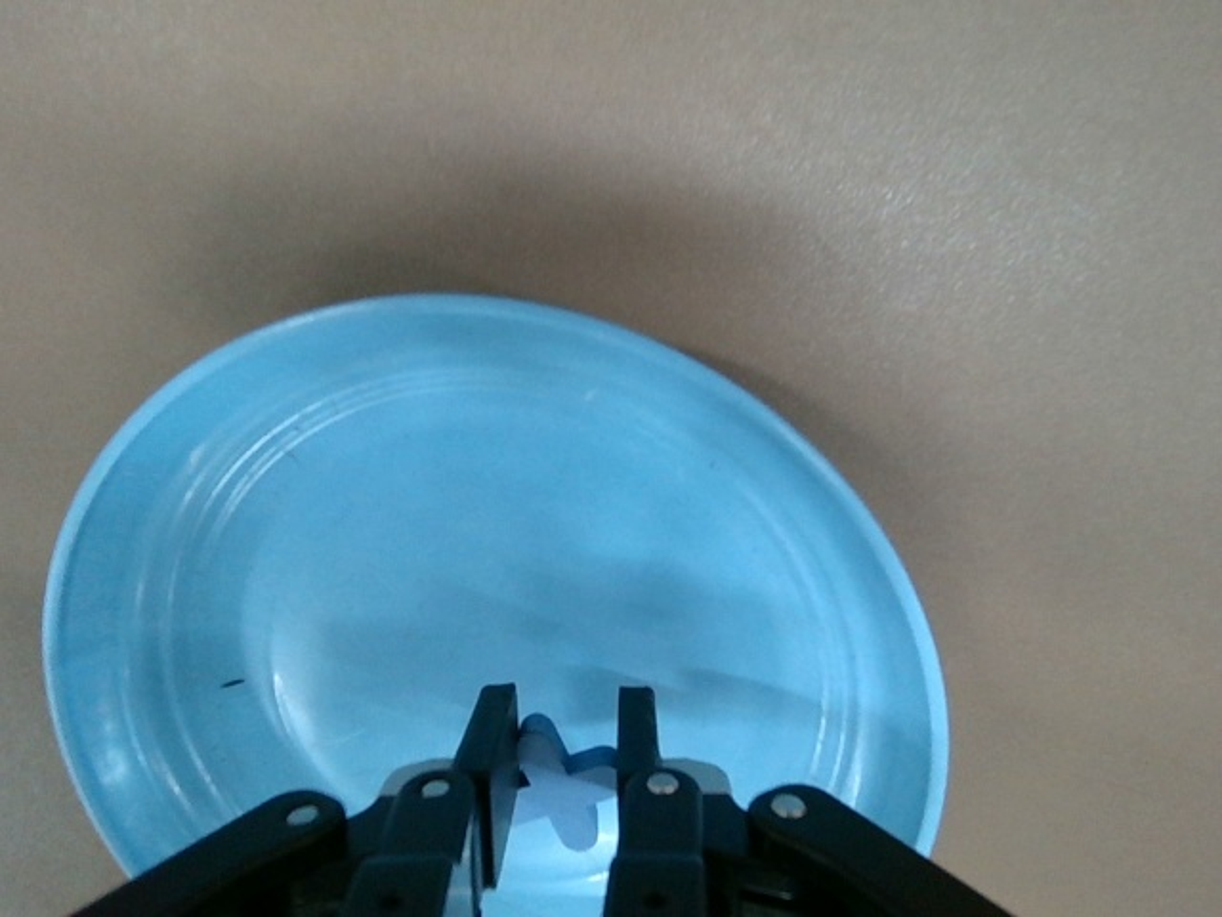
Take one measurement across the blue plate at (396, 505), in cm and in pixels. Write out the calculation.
Real size ≈ 17.5 cm
Opposite edges: (49, 590), (900, 567)
Size in the image = √((900 - 49)² + (590 - 567)²) = 851 px
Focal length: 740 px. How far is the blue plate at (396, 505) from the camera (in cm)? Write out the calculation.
Distance = focal length · real size / size in the image = 740 · 17.5 / 851 = 15.2 cm
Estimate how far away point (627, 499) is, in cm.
15.9
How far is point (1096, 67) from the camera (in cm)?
13.1
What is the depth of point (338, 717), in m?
0.184
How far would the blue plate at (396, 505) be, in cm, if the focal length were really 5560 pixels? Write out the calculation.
Distance = focal length · real size / size in the image = 5560 · 17.5 / 851 = 114.3 cm
